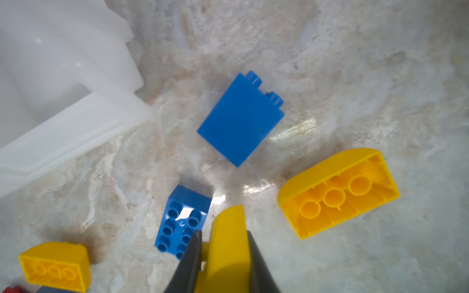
Quick one: is the studded blue lego seen at (182, 220) under 2 centimetres wide? Answer yes or no.

No.

So how far away from us is the smooth blue lego seen at (241, 119) in this picture? Use a full sentence.

From the lens, the smooth blue lego seen at (241, 119) is about 9.0 centimetres away.

Between the yellow lego seen at (227, 228) and the studded blue lego seen at (182, 220), which is nearer the lens? Use a full sentence.

The nearer to the camera, of the studded blue lego seen at (182, 220) and the yellow lego seen at (227, 228), is the yellow lego.

